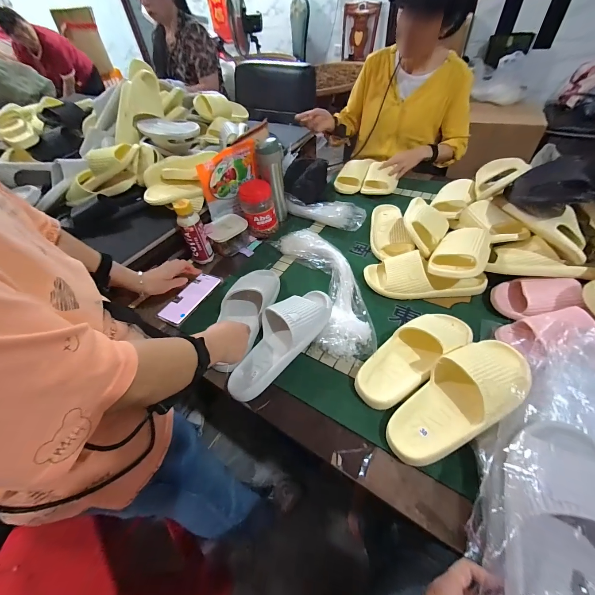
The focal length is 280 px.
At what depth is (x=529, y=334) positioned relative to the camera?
476mm

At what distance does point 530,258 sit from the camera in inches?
20.88

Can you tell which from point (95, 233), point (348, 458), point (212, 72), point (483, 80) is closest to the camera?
point (348, 458)

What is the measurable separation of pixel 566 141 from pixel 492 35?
706 millimetres

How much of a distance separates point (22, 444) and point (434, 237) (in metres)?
0.724

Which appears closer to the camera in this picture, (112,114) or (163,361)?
(163,361)

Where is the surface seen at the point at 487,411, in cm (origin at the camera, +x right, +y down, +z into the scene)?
(26.0, 15.6, 38.0)

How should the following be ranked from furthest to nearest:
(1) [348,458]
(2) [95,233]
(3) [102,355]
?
1. (2) [95,233]
2. (1) [348,458]
3. (3) [102,355]

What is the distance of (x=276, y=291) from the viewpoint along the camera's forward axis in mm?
641

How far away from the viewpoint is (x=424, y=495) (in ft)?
1.273

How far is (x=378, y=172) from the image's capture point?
882 millimetres

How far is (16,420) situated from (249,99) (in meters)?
1.626

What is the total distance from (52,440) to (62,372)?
53 millimetres

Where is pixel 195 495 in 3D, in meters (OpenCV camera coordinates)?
(-0.187, 0.360, 0.506)

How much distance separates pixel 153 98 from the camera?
832 mm

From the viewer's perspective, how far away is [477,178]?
2.194 ft

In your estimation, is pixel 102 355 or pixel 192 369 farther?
pixel 192 369

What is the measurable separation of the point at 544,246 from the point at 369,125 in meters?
0.744

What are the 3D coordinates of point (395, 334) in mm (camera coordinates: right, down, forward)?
(184, 69, 520)

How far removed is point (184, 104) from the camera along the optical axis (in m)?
1.034

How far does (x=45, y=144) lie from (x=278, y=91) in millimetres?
985

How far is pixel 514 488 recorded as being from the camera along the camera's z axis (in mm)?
328

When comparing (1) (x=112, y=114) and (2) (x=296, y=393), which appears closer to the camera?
(2) (x=296, y=393)
